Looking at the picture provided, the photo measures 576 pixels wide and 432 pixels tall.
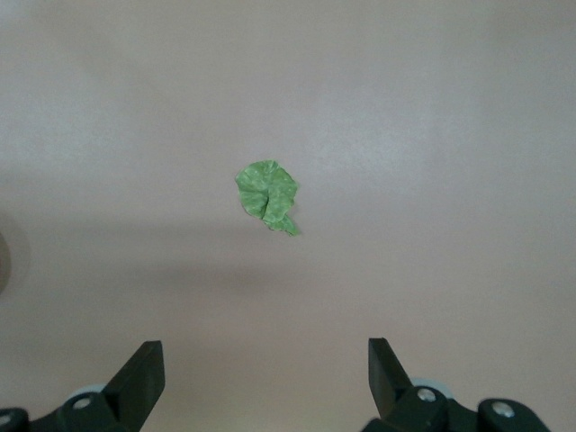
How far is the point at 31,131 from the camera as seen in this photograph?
2.044 ft

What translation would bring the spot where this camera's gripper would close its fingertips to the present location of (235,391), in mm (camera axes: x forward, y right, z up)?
(508, -96, -279)

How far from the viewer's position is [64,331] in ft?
2.195

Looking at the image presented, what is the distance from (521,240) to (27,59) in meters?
0.933

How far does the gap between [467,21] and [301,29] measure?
27.9 centimetres

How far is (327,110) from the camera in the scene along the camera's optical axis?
0.603 metres

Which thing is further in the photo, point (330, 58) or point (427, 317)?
point (427, 317)

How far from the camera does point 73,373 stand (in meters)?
0.679

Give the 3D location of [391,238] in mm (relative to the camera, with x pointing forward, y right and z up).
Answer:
(626, 181, -39)

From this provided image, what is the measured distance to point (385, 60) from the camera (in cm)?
59.0

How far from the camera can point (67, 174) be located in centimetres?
63.1

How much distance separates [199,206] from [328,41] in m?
0.363

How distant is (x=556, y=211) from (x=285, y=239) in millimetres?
482

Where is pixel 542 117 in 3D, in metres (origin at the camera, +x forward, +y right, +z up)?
(0.592, 0.433, 0.172)

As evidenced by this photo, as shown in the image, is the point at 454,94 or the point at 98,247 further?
the point at 98,247

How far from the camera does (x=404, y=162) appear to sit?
0.609m

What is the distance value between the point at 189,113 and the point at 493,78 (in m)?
0.527

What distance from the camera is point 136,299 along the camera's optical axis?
25.82 inches

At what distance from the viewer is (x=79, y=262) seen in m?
0.651

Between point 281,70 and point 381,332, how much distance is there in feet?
1.658

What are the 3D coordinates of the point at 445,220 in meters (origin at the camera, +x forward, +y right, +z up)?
(0.619, 0.277, -0.005)

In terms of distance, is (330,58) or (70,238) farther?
(70,238)

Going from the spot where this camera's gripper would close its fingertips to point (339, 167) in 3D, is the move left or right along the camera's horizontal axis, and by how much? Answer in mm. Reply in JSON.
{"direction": "right", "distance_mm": 98}

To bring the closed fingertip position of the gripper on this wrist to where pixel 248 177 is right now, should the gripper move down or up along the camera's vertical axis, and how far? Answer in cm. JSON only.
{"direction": "up", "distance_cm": 13.0}

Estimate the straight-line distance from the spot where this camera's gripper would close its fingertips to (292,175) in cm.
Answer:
47.5
